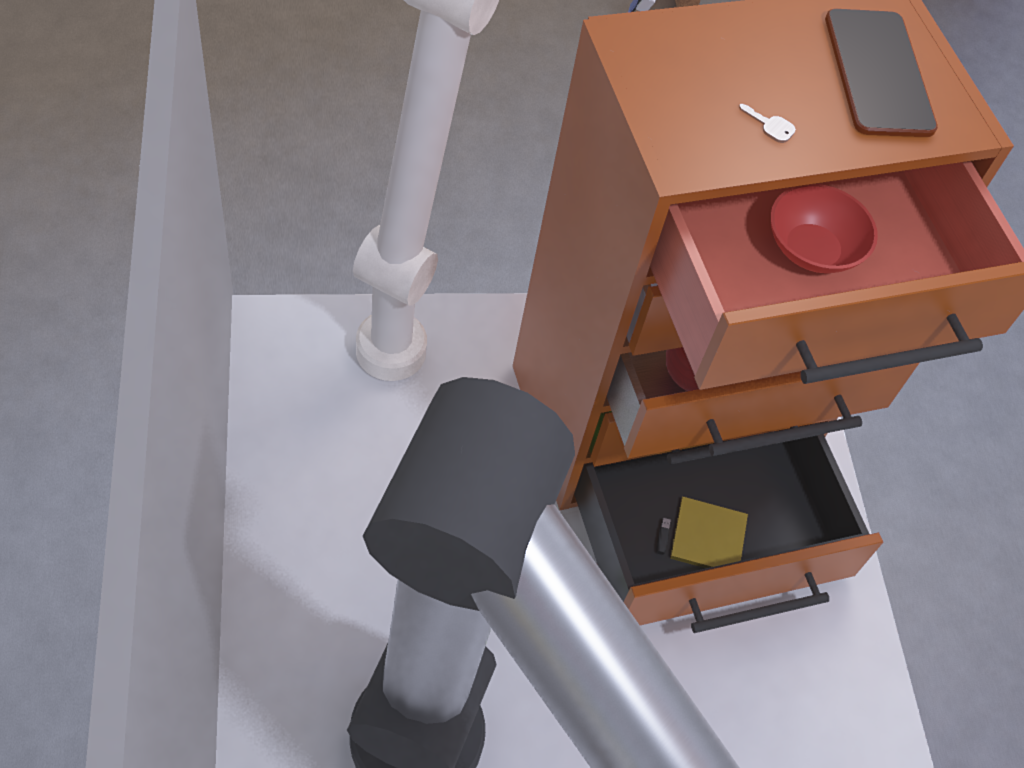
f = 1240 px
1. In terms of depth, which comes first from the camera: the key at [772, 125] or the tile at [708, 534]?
The closer one is the key.
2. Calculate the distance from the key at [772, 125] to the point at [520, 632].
Roughly 48.1 centimetres.
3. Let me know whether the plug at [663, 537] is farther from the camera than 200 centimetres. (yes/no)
no
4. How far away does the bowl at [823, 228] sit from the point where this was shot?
Somewhere near 109.0 centimetres.
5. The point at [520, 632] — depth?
The point at [520, 632] sits about 76.7 centimetres away.
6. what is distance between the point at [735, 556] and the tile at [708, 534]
Close to 3.8 centimetres.
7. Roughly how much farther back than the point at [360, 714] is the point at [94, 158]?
Roughly 136.9 centimetres.
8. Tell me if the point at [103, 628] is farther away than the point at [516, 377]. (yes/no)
no
